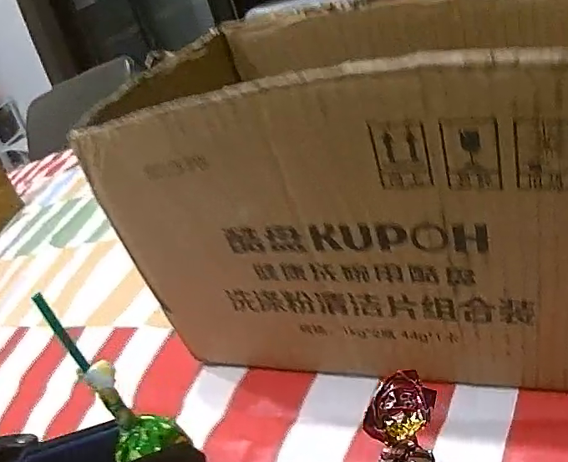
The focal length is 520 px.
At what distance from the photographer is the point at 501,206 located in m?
0.148

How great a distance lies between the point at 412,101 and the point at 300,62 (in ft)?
0.581

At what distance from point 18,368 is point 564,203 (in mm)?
392

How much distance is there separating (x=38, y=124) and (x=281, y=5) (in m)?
0.558

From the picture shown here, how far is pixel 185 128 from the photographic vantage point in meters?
0.179

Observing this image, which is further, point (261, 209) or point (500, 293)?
point (261, 209)

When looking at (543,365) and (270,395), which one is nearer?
(543,365)

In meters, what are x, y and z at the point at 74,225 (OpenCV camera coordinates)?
(-0.238, -0.018, 0.554)

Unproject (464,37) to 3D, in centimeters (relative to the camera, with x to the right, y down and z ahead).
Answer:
(8.9, -10.8, 25.2)

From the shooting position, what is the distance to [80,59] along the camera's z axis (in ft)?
6.300

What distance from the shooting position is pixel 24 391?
0.339 metres

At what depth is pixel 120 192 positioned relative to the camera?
0.703 ft

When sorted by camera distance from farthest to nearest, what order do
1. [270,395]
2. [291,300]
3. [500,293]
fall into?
1. [270,395]
2. [291,300]
3. [500,293]

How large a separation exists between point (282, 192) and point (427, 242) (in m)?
0.053

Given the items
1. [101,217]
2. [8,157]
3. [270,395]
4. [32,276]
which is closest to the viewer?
[270,395]

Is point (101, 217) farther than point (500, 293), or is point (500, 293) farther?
point (101, 217)

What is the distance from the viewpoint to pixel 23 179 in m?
0.887

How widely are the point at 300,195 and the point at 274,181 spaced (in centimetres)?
1.0

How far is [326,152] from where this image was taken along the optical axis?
0.535 ft

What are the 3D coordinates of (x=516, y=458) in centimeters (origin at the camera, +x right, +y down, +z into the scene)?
(9.1, 8.9, 17.5)

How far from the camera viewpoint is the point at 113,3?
1716mm

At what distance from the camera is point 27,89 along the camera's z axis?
194.5 cm

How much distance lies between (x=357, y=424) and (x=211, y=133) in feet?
0.457
